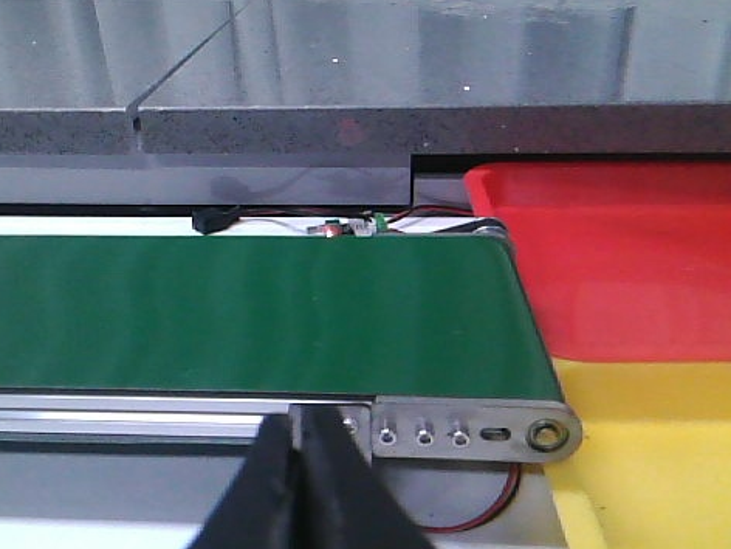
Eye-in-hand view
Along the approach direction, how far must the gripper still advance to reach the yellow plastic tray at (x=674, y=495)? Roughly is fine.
~19cm

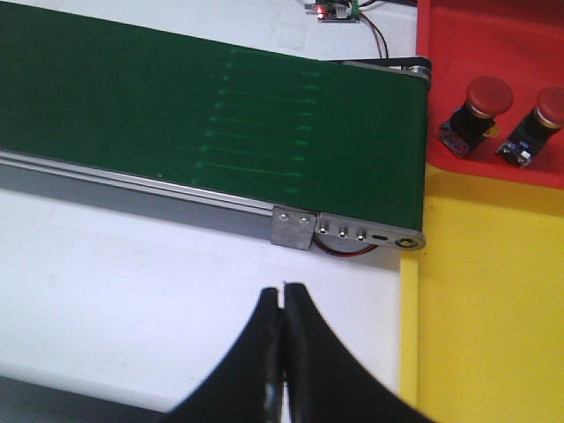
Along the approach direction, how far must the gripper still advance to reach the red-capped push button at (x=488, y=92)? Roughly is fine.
~28cm

